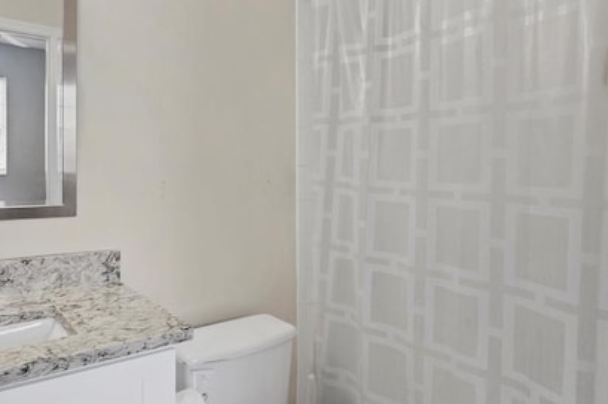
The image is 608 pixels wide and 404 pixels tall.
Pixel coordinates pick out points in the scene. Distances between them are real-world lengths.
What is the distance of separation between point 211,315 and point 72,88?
0.90 m

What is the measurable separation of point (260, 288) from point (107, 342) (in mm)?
895

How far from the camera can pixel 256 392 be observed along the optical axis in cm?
152

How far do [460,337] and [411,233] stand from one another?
34cm

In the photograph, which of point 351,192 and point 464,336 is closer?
point 464,336

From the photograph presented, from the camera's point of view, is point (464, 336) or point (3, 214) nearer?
point (3, 214)

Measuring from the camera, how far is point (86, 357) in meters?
0.87

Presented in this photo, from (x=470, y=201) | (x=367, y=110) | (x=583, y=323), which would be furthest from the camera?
(x=367, y=110)

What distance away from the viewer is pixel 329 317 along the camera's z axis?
6.04ft

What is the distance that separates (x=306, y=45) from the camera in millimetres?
1819

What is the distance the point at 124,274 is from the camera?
4.66ft

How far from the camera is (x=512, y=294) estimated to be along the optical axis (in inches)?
51.0

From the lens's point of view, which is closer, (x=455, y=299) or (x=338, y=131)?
(x=455, y=299)

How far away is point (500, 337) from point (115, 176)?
122 cm

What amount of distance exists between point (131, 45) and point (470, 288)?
1279 millimetres

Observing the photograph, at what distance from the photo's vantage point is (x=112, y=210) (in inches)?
54.2

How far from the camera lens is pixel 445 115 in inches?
55.2

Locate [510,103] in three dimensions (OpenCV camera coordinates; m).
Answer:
(0.55, -0.27, 1.25)

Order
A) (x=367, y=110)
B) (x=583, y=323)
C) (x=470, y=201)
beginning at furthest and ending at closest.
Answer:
1. (x=367, y=110)
2. (x=470, y=201)
3. (x=583, y=323)

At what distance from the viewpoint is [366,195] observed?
166cm

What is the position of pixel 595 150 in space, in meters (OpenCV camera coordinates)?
(0.68, -0.12, 1.11)

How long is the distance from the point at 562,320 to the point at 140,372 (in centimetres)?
101

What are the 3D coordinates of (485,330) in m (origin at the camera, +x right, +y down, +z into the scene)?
(0.51, 0.36, 1.36)
